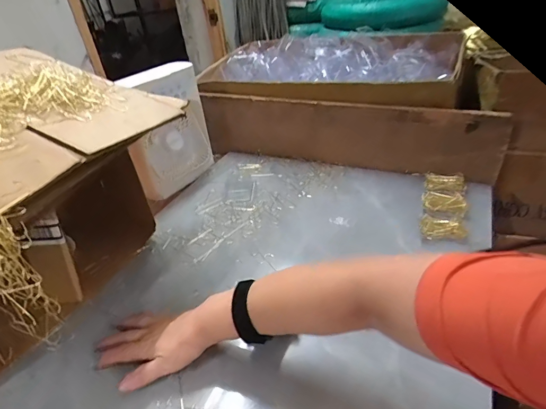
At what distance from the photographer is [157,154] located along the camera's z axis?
0.821 m

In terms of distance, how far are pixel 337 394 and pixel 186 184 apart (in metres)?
0.607

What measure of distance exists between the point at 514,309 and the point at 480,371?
56mm

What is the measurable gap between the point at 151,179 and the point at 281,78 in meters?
0.437

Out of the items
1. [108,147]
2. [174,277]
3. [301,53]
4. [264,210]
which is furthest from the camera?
[301,53]

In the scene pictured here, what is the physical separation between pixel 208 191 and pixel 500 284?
2.200ft

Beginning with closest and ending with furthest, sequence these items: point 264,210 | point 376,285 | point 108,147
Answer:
point 376,285
point 108,147
point 264,210

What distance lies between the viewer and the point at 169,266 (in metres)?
0.643

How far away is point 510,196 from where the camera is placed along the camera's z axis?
30.25 inches

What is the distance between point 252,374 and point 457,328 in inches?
10.79

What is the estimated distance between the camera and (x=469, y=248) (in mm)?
593

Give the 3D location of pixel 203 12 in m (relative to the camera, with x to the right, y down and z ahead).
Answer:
(-0.314, -0.873, 1.680)

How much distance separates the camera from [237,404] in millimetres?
417

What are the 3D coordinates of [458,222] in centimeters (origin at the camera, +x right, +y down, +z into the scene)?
(31.9, 3.1, 63.5)

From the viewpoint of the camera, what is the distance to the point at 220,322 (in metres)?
0.422

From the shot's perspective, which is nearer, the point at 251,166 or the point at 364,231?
the point at 364,231

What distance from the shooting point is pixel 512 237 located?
690mm

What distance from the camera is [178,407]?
425 millimetres

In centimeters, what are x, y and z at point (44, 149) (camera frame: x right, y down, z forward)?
(-25.1, -6.0, 40.6)

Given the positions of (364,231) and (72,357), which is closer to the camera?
(72,357)

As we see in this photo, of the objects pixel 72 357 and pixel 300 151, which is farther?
pixel 300 151

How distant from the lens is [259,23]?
5.748 feet

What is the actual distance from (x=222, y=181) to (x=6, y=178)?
51.7 cm
